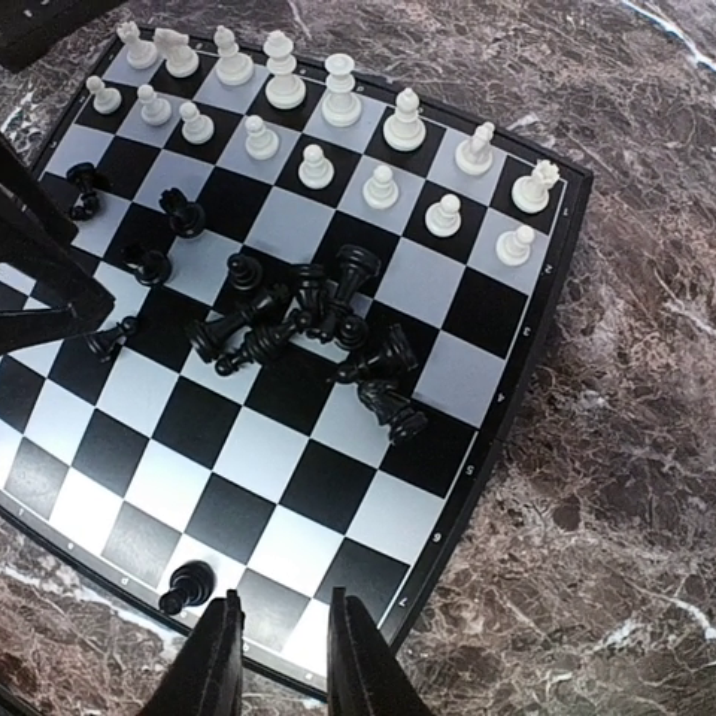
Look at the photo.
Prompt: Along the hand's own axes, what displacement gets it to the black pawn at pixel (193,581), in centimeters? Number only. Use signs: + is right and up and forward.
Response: (-3.9, -8.6, 8.0)

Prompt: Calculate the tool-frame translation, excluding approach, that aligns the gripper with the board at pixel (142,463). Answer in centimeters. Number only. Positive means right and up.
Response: (-6.4, -5.0)

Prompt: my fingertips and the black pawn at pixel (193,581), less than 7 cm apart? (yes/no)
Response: No.

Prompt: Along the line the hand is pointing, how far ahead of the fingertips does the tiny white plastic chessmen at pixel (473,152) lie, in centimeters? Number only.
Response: 15.5

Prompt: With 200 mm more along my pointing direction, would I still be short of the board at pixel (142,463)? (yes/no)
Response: No.

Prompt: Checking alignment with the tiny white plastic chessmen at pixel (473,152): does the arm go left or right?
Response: right

